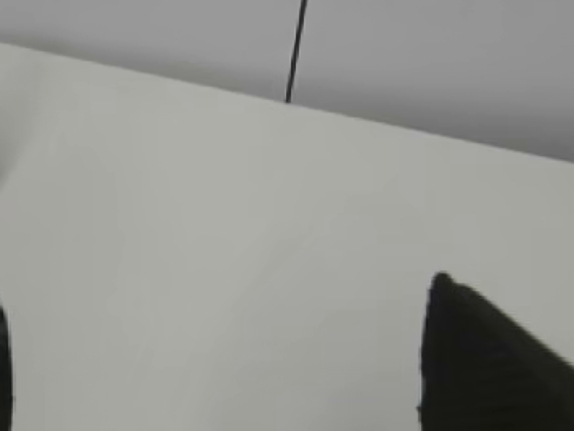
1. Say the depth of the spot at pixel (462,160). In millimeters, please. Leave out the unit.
593
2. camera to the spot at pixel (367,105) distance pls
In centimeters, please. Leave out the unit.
64.9
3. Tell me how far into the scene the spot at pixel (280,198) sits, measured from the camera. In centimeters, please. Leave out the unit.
53.8
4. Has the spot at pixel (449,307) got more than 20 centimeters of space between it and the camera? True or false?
false
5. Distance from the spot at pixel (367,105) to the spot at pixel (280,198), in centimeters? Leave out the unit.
15.3
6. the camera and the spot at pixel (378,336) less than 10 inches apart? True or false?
false
